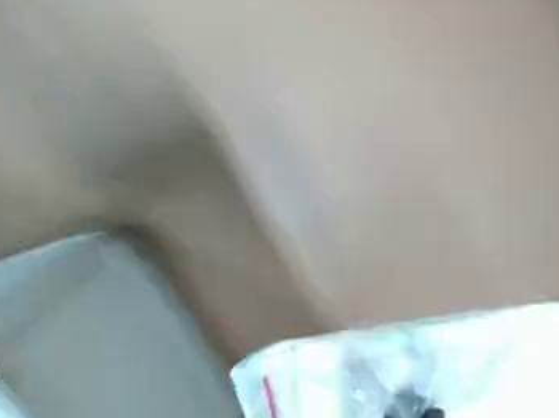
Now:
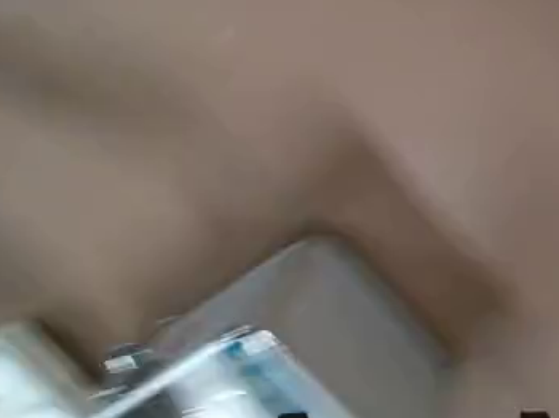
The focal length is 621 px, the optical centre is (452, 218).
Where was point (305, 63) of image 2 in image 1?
[144, 14]
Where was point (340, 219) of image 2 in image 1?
[150, 217]
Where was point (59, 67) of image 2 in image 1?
out of view
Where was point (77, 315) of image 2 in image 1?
out of view
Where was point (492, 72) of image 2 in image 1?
[375, 92]
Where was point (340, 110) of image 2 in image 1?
[178, 86]
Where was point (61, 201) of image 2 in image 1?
out of view
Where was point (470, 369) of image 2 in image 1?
hidden
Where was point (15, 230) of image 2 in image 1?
out of view
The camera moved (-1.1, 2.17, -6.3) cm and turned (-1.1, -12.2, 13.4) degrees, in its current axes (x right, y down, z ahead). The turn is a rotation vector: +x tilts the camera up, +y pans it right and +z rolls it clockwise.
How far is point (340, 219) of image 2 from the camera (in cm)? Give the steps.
Same point in image 1: (150, 217)
Lens distortion: small
With the camera's turn undone = (150, 217) rotated by (1.1, 12.2, -13.4) degrees = (305, 256)
Disparity in y = 256 - 219 = 37 px
Pixels from centre = 256 - 218 = 38 px
Depth = (focal length * move down - pixels from centre * move ahead) / disparity = (621 * 2.17 - 38 * (-6.3)) / 37 = (1347.57 - (-239.4)) / 37 = 1586.97 / 37 = 42.9 cm
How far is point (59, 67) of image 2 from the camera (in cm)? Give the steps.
Same point in image 1: out of view, so can't triangulate
Depth ≈ 41.2 cm
